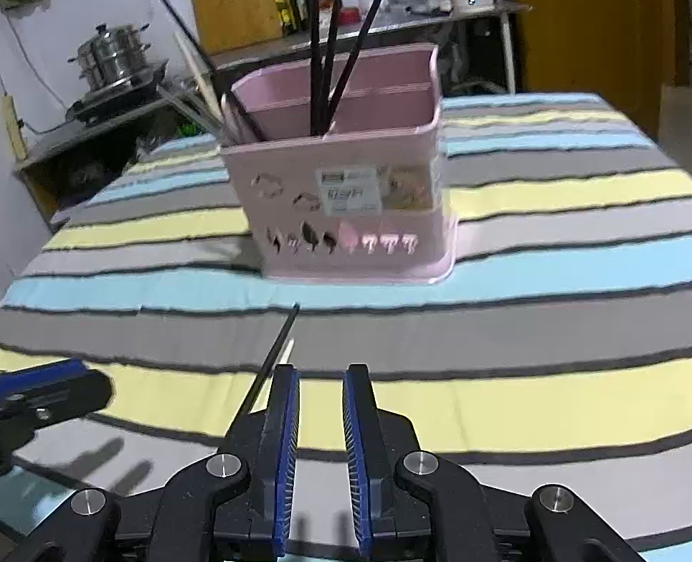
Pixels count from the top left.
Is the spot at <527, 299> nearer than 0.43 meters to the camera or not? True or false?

true

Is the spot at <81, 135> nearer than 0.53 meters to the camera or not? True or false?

false

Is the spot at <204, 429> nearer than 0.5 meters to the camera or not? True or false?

true

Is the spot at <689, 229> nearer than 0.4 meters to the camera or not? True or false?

true

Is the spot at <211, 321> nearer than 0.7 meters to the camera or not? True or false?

true

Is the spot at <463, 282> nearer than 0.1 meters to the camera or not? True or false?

false

